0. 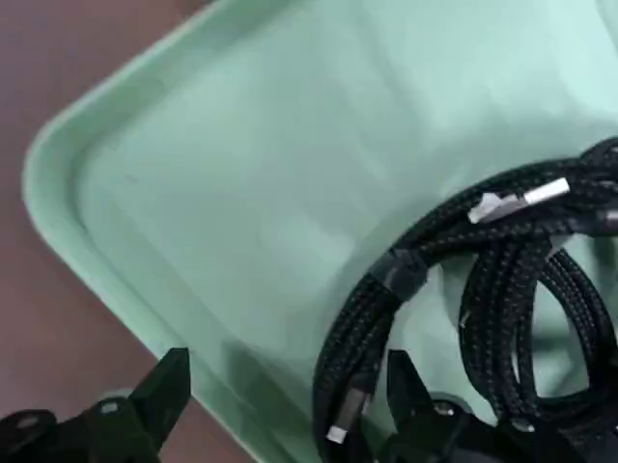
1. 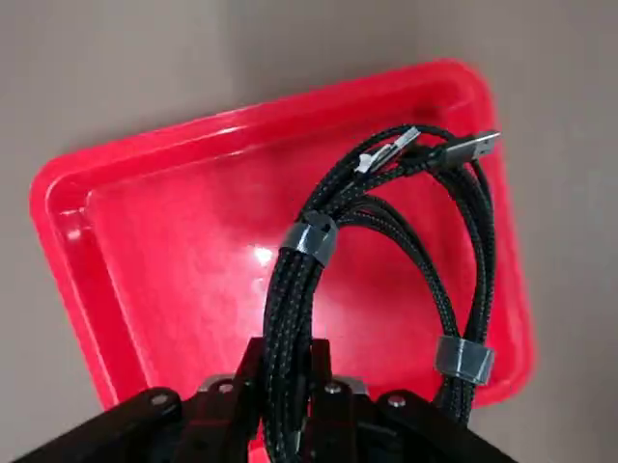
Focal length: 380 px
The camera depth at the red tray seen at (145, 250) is 29 cm.
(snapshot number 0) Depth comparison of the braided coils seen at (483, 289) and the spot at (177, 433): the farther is the spot at (177, 433).
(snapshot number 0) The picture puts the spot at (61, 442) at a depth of 9 cm.
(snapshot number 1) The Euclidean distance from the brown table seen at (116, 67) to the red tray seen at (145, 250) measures 14 cm.
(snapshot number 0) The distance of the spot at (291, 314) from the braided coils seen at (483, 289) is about 8 cm.
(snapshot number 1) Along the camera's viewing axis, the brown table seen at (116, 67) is 27 cm out.
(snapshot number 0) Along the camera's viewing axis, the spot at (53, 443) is 9 cm out.
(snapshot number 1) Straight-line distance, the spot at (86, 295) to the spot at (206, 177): 12 cm.
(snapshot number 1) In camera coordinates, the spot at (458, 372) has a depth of 17 cm.
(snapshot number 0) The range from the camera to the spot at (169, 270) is 16 cm.
